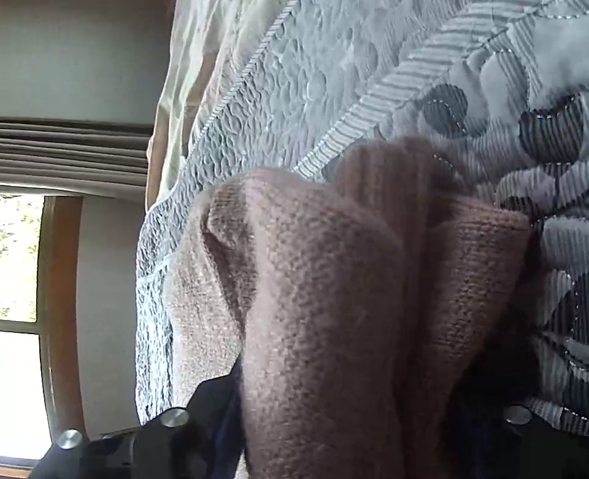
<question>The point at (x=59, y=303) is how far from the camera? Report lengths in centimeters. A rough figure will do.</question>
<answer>143 centimeters</answer>
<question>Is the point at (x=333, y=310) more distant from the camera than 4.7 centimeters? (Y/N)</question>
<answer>Y</answer>
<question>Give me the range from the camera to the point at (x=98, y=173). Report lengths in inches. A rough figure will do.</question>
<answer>56 inches</answer>
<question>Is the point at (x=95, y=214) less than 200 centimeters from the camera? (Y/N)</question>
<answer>Y</answer>
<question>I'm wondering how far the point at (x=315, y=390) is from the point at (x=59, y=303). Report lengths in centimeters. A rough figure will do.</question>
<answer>174 centimeters</answer>
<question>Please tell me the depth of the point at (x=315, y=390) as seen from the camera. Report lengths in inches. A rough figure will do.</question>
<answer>3 inches</answer>
